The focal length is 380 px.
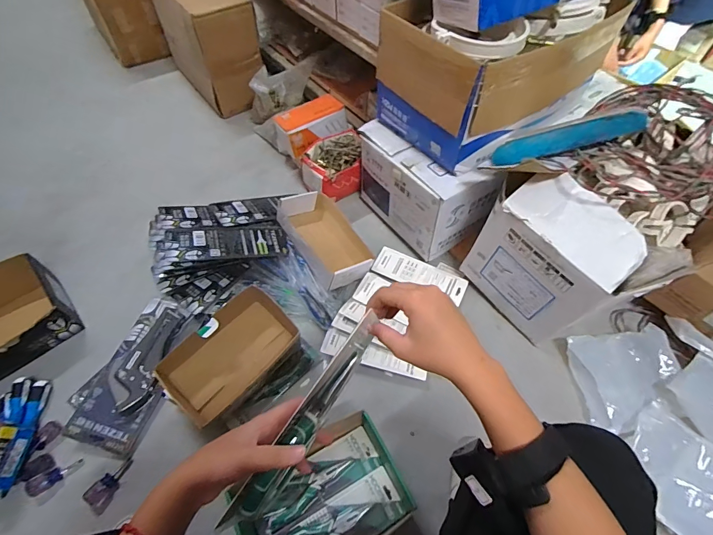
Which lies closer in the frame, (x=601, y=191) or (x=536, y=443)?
(x=536, y=443)

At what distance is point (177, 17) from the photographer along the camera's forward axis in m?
1.140

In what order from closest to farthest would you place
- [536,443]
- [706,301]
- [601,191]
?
[536,443]
[601,191]
[706,301]

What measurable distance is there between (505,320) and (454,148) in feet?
1.325

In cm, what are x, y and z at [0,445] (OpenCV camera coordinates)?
(-55.8, 27.9, 59.4)

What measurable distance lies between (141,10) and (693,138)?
1.684 meters

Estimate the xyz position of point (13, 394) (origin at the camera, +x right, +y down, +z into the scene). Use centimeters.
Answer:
(-61.6, 22.8, 68.0)

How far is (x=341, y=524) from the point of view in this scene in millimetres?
578

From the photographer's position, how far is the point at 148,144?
118.7 centimetres

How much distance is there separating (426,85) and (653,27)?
1.097 meters

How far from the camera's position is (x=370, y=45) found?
91.7cm

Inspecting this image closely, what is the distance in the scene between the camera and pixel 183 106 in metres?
1.244

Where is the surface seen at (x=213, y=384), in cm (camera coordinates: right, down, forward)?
(-27.6, 22.6, 73.0)

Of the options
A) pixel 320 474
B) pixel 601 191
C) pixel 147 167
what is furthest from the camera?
pixel 147 167

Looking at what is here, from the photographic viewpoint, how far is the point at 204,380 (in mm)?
727

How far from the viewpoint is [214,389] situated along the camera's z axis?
729 millimetres

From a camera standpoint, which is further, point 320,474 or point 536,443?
point 320,474

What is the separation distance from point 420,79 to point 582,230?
41.5 cm

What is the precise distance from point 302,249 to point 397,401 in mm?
412

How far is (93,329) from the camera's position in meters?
0.905

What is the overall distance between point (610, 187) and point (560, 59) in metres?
0.268

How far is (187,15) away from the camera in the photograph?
107.2cm
